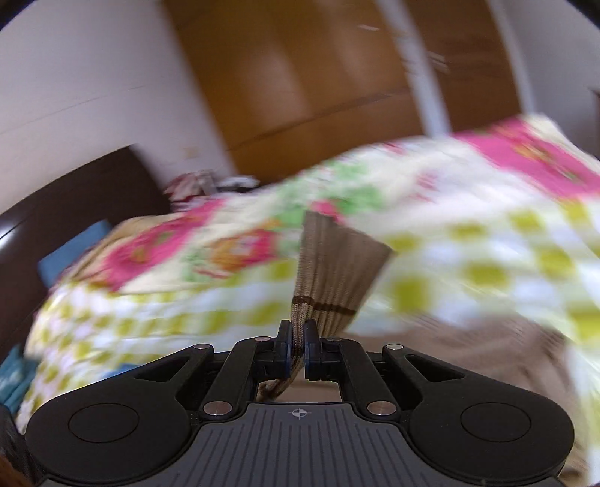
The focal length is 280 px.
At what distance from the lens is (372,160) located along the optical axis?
90.3cm

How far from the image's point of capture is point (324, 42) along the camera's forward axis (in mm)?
1599

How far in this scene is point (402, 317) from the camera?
0.34 meters

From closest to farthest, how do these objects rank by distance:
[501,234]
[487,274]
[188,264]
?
1. [487,274]
2. [501,234]
3. [188,264]

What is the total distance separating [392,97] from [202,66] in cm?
159.8

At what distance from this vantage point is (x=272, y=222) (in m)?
0.75

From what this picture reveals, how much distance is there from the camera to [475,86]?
1.83m

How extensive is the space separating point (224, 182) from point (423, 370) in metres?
1.89

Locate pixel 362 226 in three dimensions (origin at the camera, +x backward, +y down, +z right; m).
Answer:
(-0.513, -0.062, 0.115)

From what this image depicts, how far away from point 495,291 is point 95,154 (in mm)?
1788

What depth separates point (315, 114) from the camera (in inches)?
76.40

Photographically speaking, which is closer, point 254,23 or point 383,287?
point 383,287

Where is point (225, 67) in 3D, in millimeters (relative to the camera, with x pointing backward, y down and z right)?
(-1853, -1586, -627)

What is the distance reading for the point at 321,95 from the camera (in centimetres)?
184.6

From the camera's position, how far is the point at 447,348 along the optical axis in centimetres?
26.4

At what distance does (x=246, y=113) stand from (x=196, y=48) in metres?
0.82

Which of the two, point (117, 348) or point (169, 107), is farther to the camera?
point (169, 107)

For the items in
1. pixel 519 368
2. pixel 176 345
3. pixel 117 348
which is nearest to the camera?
pixel 519 368

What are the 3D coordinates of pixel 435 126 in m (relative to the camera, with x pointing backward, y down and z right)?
(-2.145, -1.221, 1.232)

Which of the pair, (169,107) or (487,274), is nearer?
(487,274)

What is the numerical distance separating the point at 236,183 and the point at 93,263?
108.0 centimetres

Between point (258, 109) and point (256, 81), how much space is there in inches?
9.59

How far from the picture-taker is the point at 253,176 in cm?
236.8
